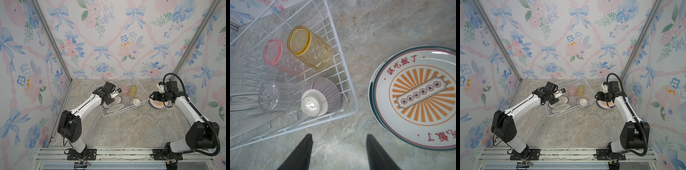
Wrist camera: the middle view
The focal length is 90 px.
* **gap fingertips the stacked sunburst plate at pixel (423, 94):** 18.7 centimeters
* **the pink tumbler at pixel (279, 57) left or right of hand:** Left
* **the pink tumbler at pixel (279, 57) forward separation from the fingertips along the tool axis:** 17.7 centimeters
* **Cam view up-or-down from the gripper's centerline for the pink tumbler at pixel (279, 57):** Up
